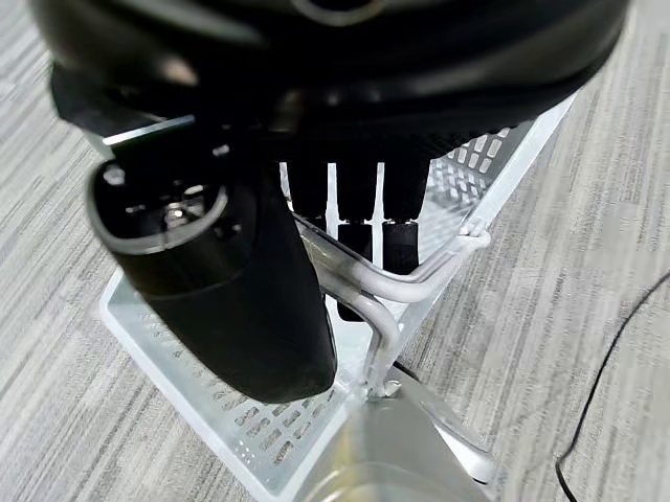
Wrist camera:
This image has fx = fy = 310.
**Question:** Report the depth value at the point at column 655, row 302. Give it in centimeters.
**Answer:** 58.8 centimeters

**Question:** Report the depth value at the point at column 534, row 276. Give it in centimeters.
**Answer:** 63.1 centimeters

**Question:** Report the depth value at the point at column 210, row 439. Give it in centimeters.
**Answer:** 23.3 centimeters

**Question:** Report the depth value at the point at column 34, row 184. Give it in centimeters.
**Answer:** 87.8 centimeters

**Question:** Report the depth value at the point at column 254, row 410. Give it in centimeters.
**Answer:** 26.7 centimeters

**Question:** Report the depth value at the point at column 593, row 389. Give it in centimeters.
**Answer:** 55.3 centimeters

